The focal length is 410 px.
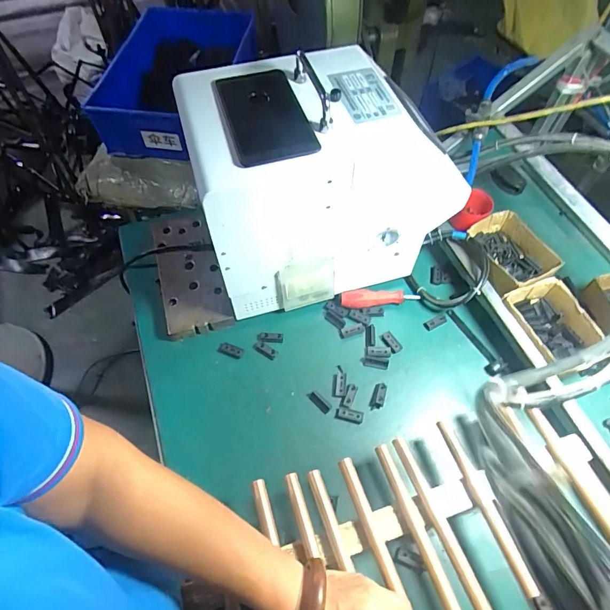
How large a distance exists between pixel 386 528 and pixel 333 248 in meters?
0.349

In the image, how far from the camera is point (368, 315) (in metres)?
0.675

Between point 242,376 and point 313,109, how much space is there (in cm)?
40.0

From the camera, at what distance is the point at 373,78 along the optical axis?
0.531 metres

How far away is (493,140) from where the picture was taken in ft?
2.260

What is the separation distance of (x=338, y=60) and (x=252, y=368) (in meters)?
0.446

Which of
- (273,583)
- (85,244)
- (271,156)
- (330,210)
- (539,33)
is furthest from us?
(85,244)

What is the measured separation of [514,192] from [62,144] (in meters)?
2.163

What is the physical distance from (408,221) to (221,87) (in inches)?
12.25

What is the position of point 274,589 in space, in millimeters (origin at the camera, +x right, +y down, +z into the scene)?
(-28, 256, 374)

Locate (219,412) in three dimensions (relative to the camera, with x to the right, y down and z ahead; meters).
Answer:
(-0.126, 0.158, 0.610)

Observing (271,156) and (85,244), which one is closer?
(271,156)

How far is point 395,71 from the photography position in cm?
110.6

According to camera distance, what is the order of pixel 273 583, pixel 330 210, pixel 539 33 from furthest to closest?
pixel 539 33
pixel 330 210
pixel 273 583

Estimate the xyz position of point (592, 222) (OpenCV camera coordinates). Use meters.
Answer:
(0.414, -0.119, 0.597)

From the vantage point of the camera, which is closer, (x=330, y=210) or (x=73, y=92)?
(x=330, y=210)

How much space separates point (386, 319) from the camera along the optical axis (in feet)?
2.217

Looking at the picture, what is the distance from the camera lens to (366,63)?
52.7cm

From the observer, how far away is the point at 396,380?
0.617m

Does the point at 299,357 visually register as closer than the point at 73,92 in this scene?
Yes

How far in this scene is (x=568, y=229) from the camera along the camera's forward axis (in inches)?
29.98

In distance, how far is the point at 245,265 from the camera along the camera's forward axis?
54.8cm

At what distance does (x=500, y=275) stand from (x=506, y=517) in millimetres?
357
